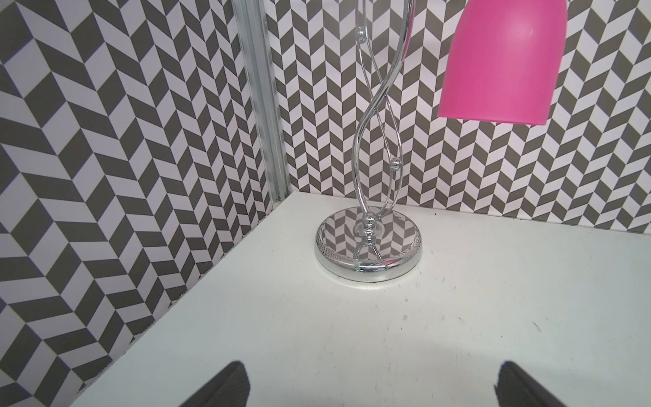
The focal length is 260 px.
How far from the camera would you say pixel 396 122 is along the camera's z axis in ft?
1.41

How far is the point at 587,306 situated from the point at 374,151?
0.35 metres

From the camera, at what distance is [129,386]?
9.12 inches

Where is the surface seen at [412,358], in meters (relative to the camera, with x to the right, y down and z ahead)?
(0.079, 0.132, 0.216)

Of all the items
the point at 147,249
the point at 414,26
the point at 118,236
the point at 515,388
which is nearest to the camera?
the point at 515,388

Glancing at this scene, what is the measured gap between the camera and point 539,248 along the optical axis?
0.32 meters

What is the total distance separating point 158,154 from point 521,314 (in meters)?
0.43

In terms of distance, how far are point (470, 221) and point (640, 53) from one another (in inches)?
11.40

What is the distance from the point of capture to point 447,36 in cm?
35.4

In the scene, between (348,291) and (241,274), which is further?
(241,274)

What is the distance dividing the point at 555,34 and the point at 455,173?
0.29 metres

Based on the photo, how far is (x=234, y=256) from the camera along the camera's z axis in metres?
0.37

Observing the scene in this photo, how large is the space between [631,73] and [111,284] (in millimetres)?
660

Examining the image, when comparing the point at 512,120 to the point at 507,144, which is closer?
the point at 512,120

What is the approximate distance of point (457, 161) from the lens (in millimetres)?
417

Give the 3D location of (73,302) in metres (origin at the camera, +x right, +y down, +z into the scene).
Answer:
(-0.217, 0.082, 0.252)

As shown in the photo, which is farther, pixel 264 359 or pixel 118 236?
pixel 118 236

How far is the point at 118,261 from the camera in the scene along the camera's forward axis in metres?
0.28

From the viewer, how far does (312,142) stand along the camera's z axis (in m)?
0.50

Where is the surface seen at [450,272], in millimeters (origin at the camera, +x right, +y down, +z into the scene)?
(159, 82, 301)

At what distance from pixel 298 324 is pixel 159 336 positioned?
0.452ft

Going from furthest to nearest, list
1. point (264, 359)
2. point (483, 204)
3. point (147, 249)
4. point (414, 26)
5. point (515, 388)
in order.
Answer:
point (483, 204), point (414, 26), point (147, 249), point (264, 359), point (515, 388)

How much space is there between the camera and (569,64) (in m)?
0.32
